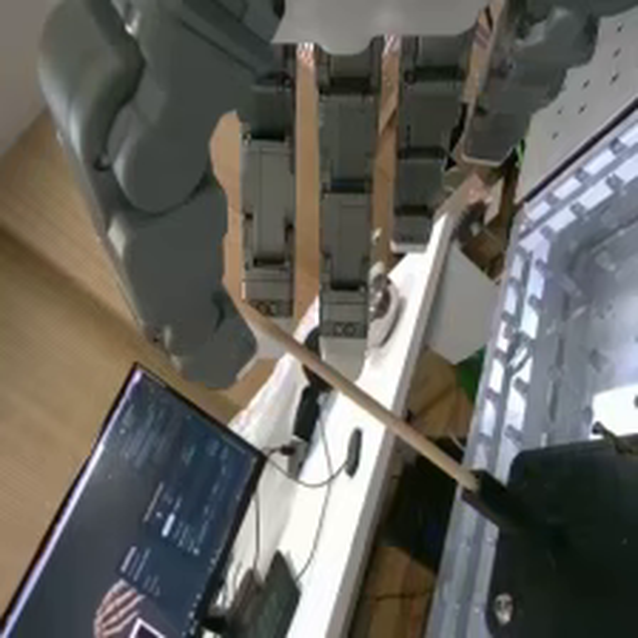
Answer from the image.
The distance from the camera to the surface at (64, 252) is 2426 mm.
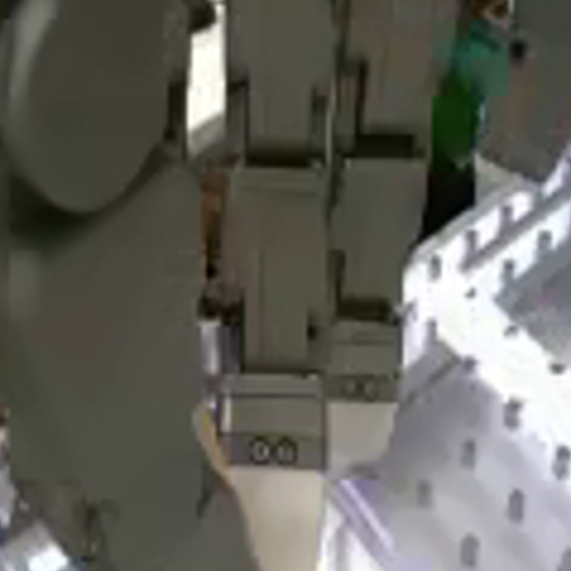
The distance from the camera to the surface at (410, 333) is 324 mm.
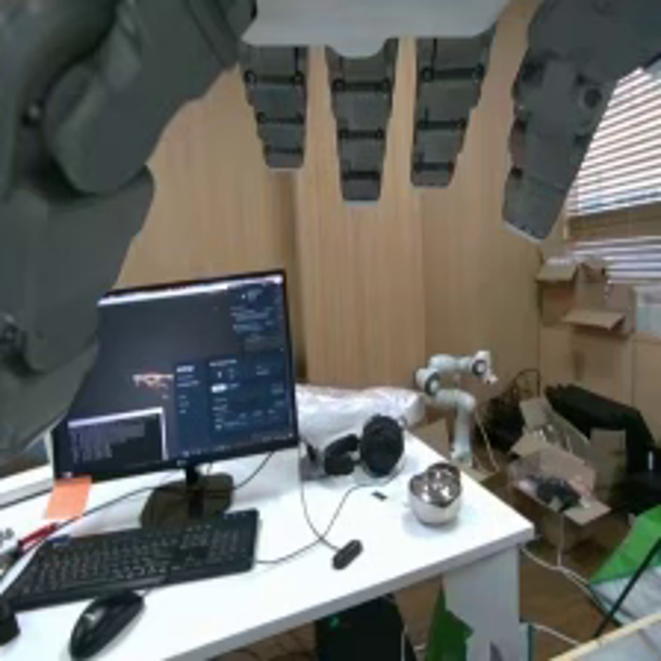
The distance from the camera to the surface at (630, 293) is 2588 mm.
